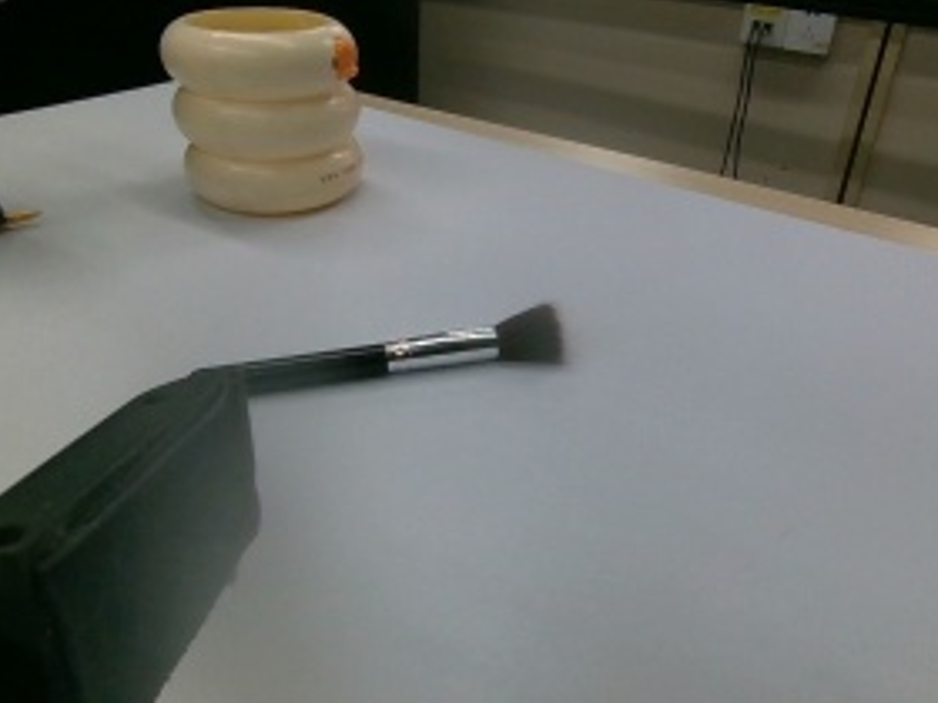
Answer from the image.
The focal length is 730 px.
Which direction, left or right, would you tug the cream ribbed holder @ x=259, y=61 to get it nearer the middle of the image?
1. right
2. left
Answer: 1. right
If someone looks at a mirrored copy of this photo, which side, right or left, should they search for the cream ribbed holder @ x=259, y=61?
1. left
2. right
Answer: 2. right
